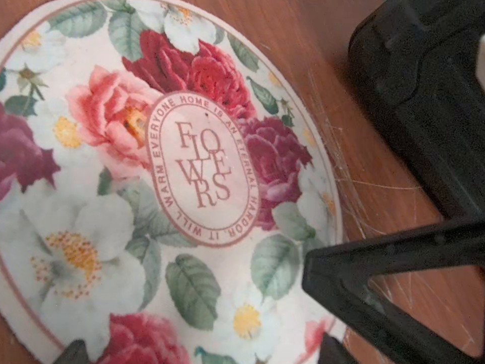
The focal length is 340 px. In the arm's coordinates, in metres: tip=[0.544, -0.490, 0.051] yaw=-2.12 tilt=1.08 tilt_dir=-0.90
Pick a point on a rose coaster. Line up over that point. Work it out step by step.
Rose coaster: pixel (148, 180)
Where the gripper would land: (163, 348)
Offset right in the picture ≈ -0.012 m
Offset up in the picture ≈ 0.056 m
Picture right, in the arm's axes = (cos(yaw), sin(yaw)) = (cos(-2.12), sin(-2.12)) = (-0.522, -0.853)
Picture up, in the arm's axes = (-sin(yaw), cos(yaw)) = (0.853, -0.522)
Move = offset right × picture right + offset up × picture up = -0.012 × (-0.522, -0.853) + 0.056 × (0.853, -0.522) = (0.054, -0.019) m
New position = tip + move = (0.544, -0.490) + (0.054, -0.019) = (0.598, -0.509) m
Length of the move = √(0.054² + (-0.019)²) = 0.057 m
Lined up before the move (within 0.02 m)? 0.057 ≥ 0.02, so no
